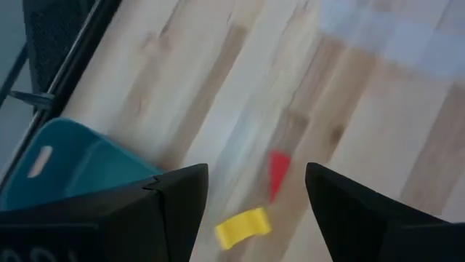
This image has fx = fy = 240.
Not the length, the width: how wide is the yellow block located at (249, 224)?

29 mm

How long is the yellow block located at (249, 224) please?

62 mm

Estimate, in the real 3D scene, the distance from the yellow block located at (249, 224) to the red wedge block located at (280, 160).

87 mm

